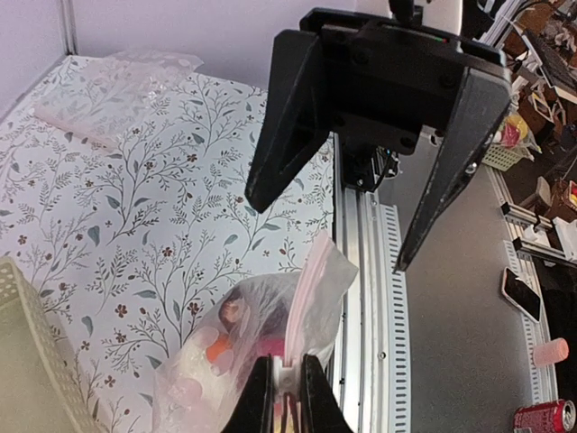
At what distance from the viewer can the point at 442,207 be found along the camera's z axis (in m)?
0.096

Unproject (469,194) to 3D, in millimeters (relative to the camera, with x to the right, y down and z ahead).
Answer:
(458, -45, 673)

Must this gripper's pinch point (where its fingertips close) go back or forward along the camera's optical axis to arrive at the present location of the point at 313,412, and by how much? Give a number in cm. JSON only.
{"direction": "back", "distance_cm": 3.2}

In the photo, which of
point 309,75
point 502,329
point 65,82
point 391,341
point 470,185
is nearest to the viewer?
point 309,75

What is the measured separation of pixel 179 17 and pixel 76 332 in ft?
2.183

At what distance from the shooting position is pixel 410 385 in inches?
15.01

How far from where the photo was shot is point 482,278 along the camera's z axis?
535 millimetres

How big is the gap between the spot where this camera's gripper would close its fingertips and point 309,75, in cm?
11.6

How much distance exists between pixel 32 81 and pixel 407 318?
3.060ft

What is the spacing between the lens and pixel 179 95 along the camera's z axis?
593mm

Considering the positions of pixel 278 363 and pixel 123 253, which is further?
pixel 123 253

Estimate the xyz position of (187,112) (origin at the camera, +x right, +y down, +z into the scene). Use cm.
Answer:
(-19.6, -19.9, 56.9)

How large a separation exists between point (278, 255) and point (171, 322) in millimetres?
180

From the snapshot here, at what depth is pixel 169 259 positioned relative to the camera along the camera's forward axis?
1.316 feet

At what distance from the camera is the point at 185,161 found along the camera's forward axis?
49.9 centimetres

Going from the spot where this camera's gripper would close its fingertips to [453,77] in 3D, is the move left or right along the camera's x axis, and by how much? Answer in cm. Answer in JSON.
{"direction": "right", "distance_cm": 6.9}

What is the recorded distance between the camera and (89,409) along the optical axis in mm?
262

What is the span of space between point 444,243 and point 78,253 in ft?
2.099

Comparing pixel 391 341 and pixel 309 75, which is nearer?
pixel 309 75

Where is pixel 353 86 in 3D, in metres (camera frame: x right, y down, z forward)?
(0.035, -0.065, 0.147)

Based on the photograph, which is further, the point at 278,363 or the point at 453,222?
the point at 453,222

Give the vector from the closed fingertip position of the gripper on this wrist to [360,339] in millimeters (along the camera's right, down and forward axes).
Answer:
(106, 130, 312)

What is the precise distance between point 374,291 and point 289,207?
0.630 ft

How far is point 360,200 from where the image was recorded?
21.86 inches

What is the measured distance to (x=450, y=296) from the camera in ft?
1.603

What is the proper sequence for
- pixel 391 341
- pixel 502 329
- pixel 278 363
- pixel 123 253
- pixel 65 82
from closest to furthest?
1. pixel 278 363
2. pixel 123 253
3. pixel 391 341
4. pixel 502 329
5. pixel 65 82

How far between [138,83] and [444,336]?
0.768 m
